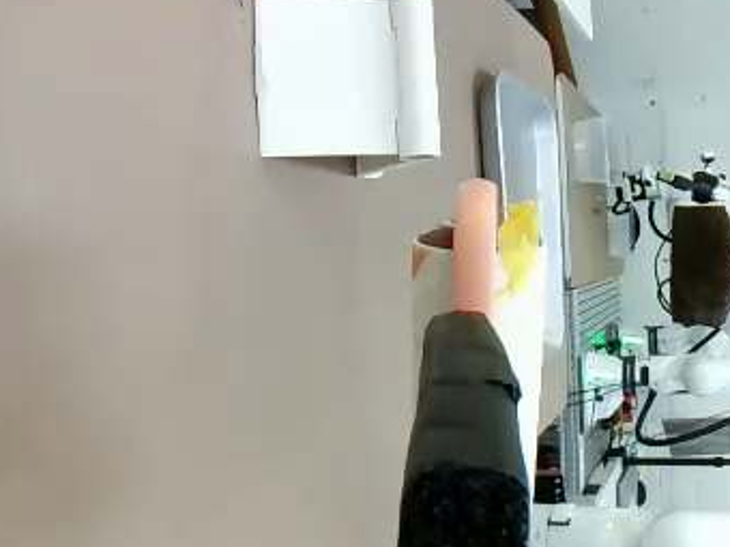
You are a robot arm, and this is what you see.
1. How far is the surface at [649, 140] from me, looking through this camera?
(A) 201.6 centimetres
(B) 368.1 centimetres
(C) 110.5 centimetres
(B) 368.1 centimetres
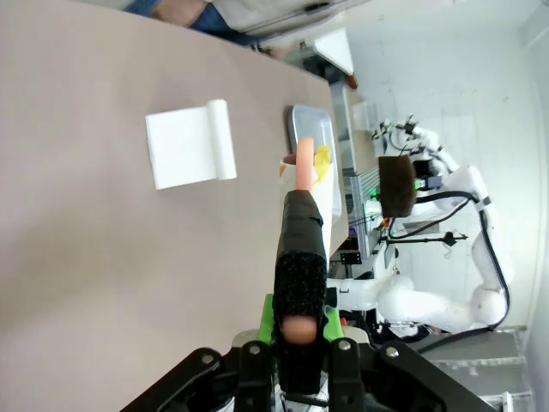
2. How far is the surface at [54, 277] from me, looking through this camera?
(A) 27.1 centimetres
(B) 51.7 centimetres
(A) 27.1 centimetres
